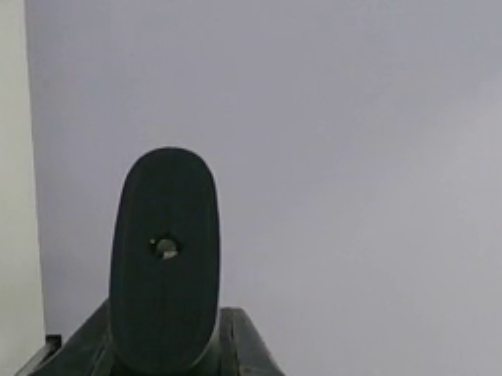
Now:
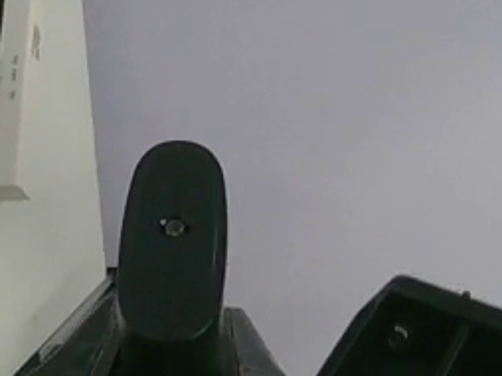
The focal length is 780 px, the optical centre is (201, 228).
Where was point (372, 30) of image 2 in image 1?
[304, 108]
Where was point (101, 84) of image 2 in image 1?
[45, 154]
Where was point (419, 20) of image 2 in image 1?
[348, 100]
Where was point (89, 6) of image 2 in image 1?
[36, 80]
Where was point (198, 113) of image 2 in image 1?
hidden
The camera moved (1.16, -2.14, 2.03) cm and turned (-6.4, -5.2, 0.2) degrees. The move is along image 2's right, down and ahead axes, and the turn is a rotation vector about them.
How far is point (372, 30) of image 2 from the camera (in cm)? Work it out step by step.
Match in image 1: (304, 108)
Lens distortion: small
Without the rotation = (304, 108) rotated by (6.4, 5.2, -0.2) degrees = (380, 14)
Shift in y = 14 - 30 = -16 px
Pixels from centre = 14 - 228 = -214 px
Depth = (focal length * move down - pixels from centre * move ahead) / shift = (780 * (-2.14) - (-214) * 2.03) / (-16) = (-1669.2 - (-434.42)) / (-16) = -1234.78 / (-16) = 77.2 cm
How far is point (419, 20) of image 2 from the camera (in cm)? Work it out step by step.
Match in image 1: (348, 100)
Lens distortion: small
Without the rotation = (348, 100) rotated by (6.4, 5.2, -0.2) degrees = (427, 4)
Shift in y = 4 - 20 = -16 px
Pixels from centre = 4 - 228 = -224 px
Depth = (focal length * move down - pixels from centre * move ahead) / shift = (780 * (-2.14) - (-224) * 2.03) / (-16) = (-1669.2 - (-454.72)) / (-16) = -1214.48 / (-16) = 75.9 cm
